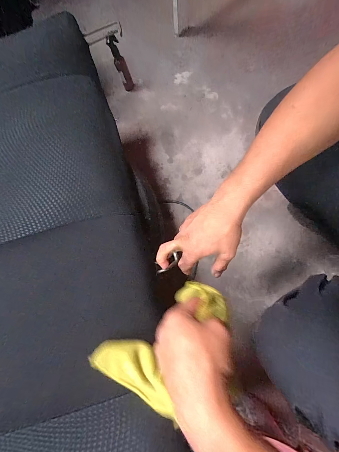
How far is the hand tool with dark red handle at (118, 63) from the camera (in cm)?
69.1
